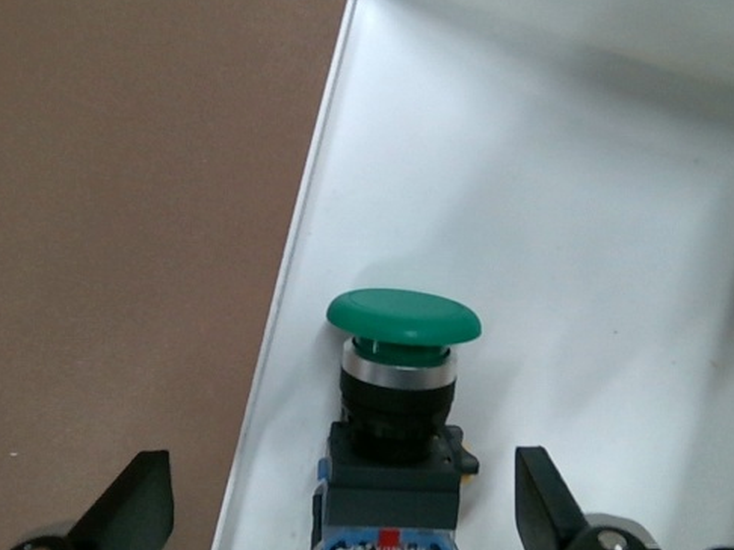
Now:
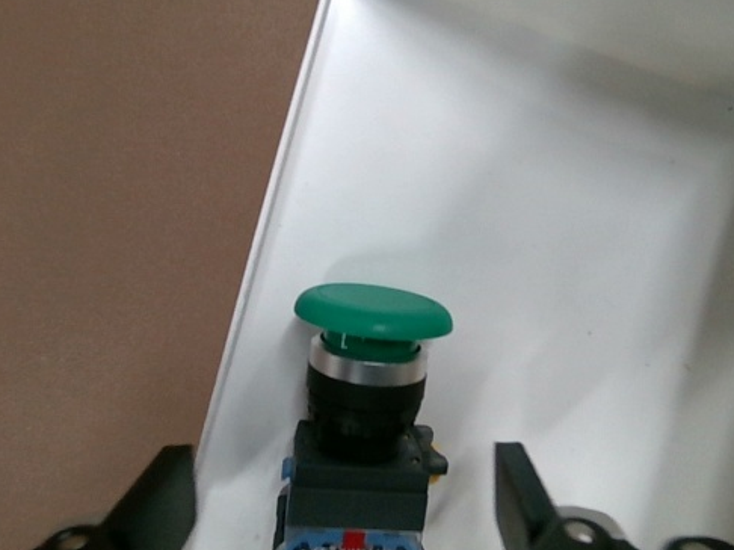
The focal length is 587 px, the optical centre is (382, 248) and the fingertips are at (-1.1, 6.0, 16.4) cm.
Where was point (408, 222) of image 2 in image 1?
[434, 226]
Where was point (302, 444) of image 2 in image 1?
[337, 446]
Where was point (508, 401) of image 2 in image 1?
[534, 399]
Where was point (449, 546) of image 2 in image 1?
[481, 542]
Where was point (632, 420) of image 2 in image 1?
[660, 418]
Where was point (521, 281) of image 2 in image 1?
[547, 283]
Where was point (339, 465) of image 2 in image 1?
[373, 466]
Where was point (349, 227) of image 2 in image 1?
[377, 233]
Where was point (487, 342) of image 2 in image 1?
[513, 341]
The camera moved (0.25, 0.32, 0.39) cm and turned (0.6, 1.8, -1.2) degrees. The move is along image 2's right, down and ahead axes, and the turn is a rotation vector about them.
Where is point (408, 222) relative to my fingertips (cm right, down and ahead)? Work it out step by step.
Same point in image 1: (434, 226)
Lens distortion: small
With the camera's turn undone = (434, 226) rotated by (-0.6, -1.8, 1.2) degrees = (416, 233)
Parallax in y = 233 − 222 = 11 px
Pixels from centre = 233 − 248 = -15 px
Depth = (focal length × move down − pixels from centre × move ahead) / parallax = (587 × 0.32 − (-15) × 0.39) / 11 = (187.84 − (-5.85)) / 11 = 193.69 / 11 = 17.6 cm
Right of the camera = (x − centre x) × depth / focal length = (408 − 382) × 17.6 / 587 = 0.8 cm
Down from the camera = (y − centre y) × depth / focal length = (222 − 248) × 17.6 / 587 = -0.8 cm
Offset = (right, down, depth) − fingertips = (0.8, -0.8, 17.6) − (-1.1, 6.0, 16.4) = (1.9, -6.8, 1.2) cm
Is that point where the fingertips would close? no
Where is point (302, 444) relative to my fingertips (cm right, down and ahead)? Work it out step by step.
Same point in image 1: (337, 446)
Lens distortion: small
With the camera's turn undone = (337, 446) rotated by (-0.6, -1.8, 1.2) degrees = (314, 452)
Parallax in x = 314 − 302 = 12 px
Pixels from centre = 314 − 382 = -68 px
Depth = (focal length × move right − pixels from centre × move ahead) / parallax = (587 × 0.25 − (-68) × 0.39) / 12 = (146.75 − (-26.52)) / 12 = 173.27 / 12 = 14.4 cm
Right of the camera = (x − centre x) × depth / focal length = (302 − 382) × 14.4 / 587 = -2.0 cm
Down from the camera = (y − centre y) × depth / focal length = (444 − 248) × 14.4 / 587 = 4.8 cm
Offset = (right, down, depth) − fingertips = (-2.0, 4.8, 14.4) − (-1.1, 6.0, 16.4) = (-0.9, -1.2, -2.0) cm
Is that point where the fingertips would close? maybe
